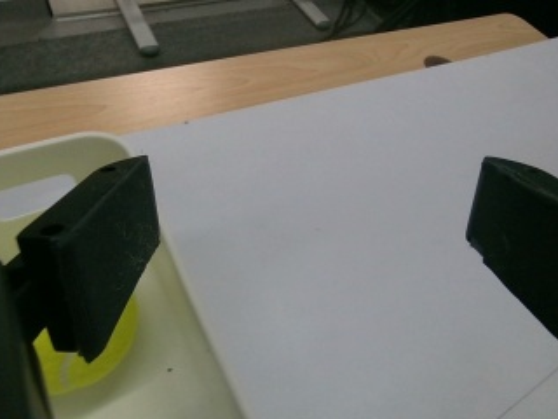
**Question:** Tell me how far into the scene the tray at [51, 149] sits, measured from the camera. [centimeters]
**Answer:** 18.7 cm

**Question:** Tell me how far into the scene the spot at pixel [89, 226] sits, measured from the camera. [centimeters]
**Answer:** 7.0 cm

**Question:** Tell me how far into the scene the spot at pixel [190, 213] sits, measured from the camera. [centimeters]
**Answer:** 27.7 cm

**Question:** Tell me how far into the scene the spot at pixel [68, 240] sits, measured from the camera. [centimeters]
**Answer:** 6.5 cm

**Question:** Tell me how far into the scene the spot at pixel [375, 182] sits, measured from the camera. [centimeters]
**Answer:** 32.4 cm

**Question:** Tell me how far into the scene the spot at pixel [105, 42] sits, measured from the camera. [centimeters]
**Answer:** 144.0 cm

